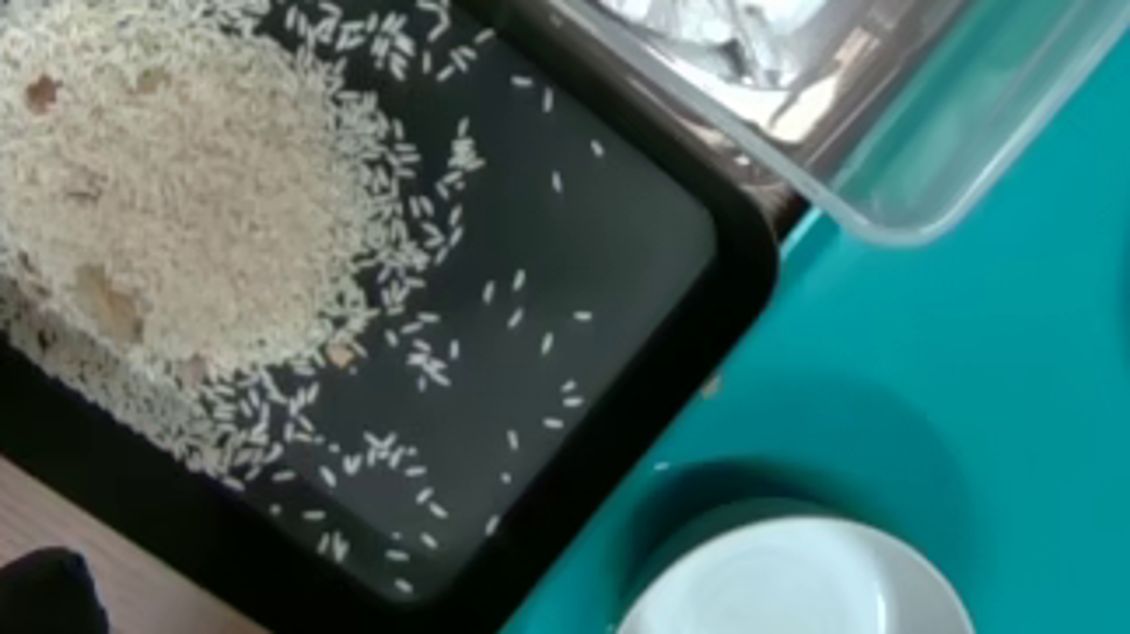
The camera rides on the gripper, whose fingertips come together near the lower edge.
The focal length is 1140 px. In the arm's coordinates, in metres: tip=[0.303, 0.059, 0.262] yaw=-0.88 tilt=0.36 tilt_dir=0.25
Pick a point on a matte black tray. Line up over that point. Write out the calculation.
Matte black tray: pixel (596, 232)
Where the gripper would land: (511, 210)
Gap right in the image ≈ 0.027 m
Gap up in the image ≈ -0.008 m
Image right, in the arm's axes = (cos(yaw), sin(yaw)) = (cos(-0.88), sin(-0.88)) = (0.637, -0.771)
Image up, in the arm's axes = (-sin(yaw), cos(yaw)) = (0.771, 0.637)
Move = gap right × image right + gap up × image up = 0.027 × (0.637, -0.771) + (-0.008) × (0.771, 0.637) = (0.011, -0.026) m
Target = tip + move = (0.303, 0.059) + (0.011, -0.026) = (0.314, 0.033) m
Distance to move = √(0.011² + (-0.026)²) = 0.028 m
Lined up before moving (within 0.02 m)? 0.028 ≥ 0.02, so no
